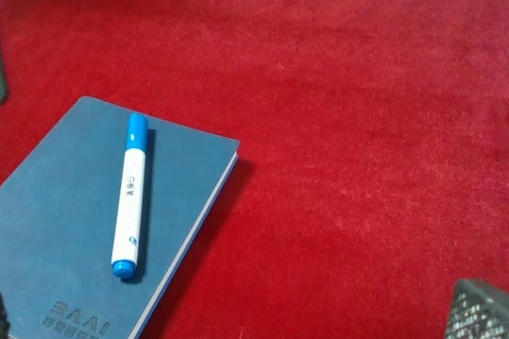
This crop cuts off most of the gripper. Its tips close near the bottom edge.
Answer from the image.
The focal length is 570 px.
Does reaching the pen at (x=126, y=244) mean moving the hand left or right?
left

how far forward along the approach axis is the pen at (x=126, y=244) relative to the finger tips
roughly 238 mm

